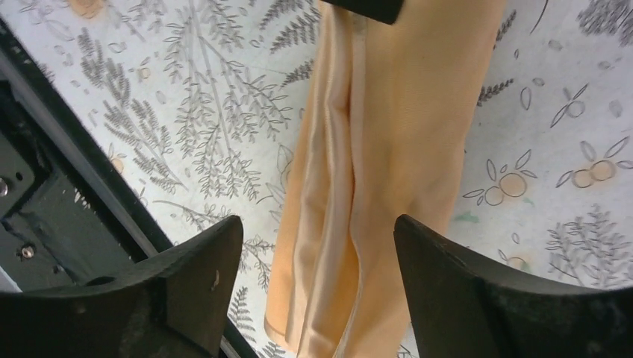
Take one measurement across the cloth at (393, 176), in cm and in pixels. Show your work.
Physical size ≈ 8.1 cm
Opposite edges: (294, 158), (457, 189)
Size in pixels = √((457 - 294)² + (189 - 158)²) = 166 px
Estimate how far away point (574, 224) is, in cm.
15.5
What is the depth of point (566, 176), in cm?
15.0
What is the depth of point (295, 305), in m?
0.17
